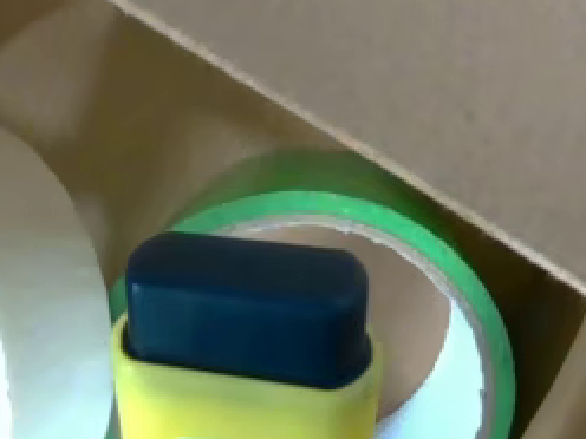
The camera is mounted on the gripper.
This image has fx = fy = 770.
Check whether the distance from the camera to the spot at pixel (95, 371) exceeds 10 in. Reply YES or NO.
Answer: NO
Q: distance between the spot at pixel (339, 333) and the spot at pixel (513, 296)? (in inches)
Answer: The distance of the spot at pixel (339, 333) from the spot at pixel (513, 296) is about 5.0 in.
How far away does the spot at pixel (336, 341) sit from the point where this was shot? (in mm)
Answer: The spot at pixel (336, 341) lies at roughly 65 mm from the camera.
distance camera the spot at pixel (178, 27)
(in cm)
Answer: In this image, the depth of the spot at pixel (178, 27) is roughly 9.2 cm.
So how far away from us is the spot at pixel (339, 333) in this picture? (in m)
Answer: The spot at pixel (339, 333) is at a depth of 0.065 m.
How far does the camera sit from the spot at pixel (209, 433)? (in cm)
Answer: In this image, the depth of the spot at pixel (209, 433) is roughly 6.9 cm.
